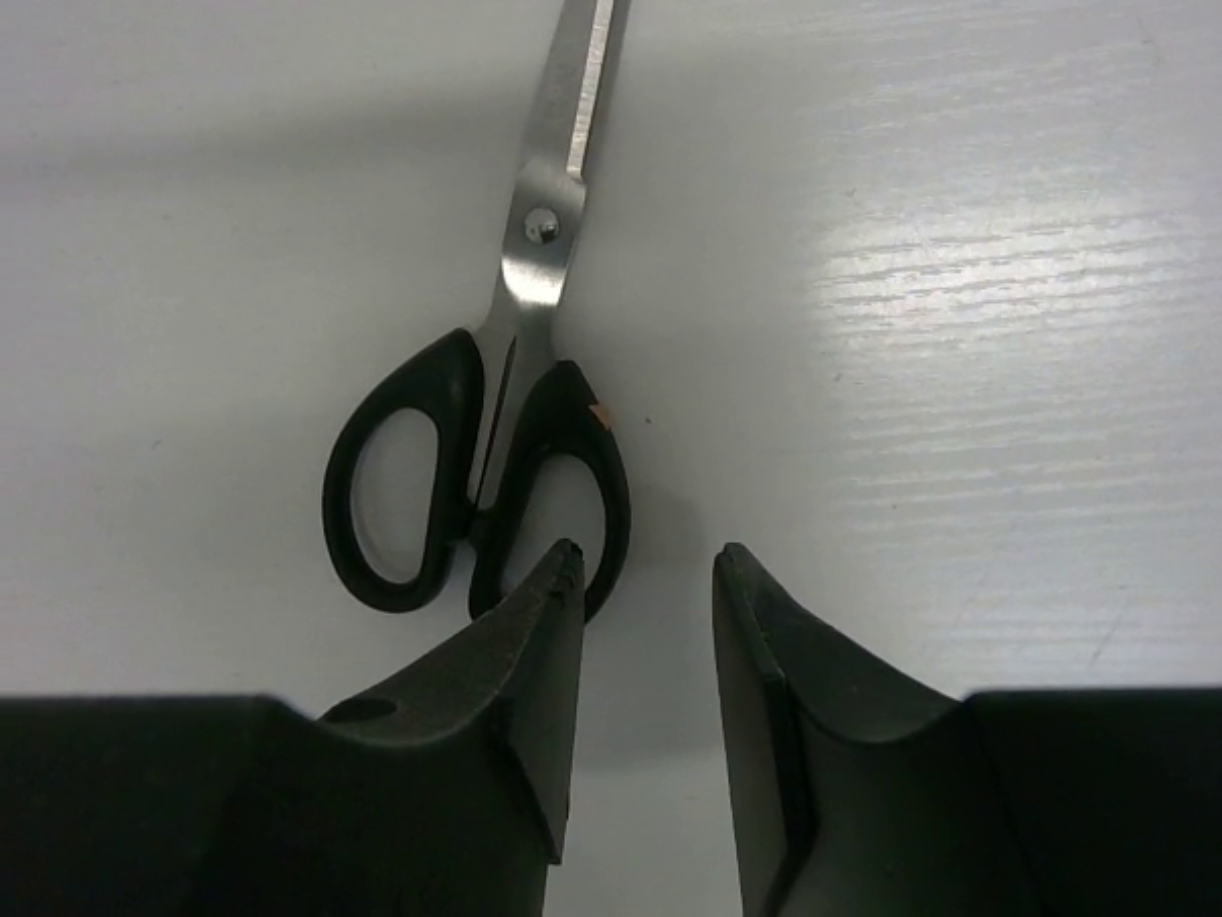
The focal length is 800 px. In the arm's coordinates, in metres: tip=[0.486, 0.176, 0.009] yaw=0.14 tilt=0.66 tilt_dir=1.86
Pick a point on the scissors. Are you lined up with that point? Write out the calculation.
Scissors: pixel (547, 411)
Spot straight below the gripper: (658, 530)
Error right in the picture ≈ -0.021 m
Error up in the picture ≈ 0.026 m
Picture right, in the arm's axes = (cos(yaw), sin(yaw)) = (cos(0.14), sin(0.14)) = (0.990, 0.140)
Picture up, in the arm's axes = (-sin(yaw), cos(yaw)) = (-0.140, 0.990)
Move = error right × picture right + error up × picture up = -0.021 × (0.990, 0.140) + 0.026 × (-0.140, 0.990) = (-0.024, 0.023) m
Goal = tip + move = (0.486, 0.176) + (-0.024, 0.023) = (0.462, 0.199) m
Distance to move = √((-0.024)² + 0.023²) = 0.033 m
Lined up (within 0.02 m)? 0.033 ≥ 0.02, so no
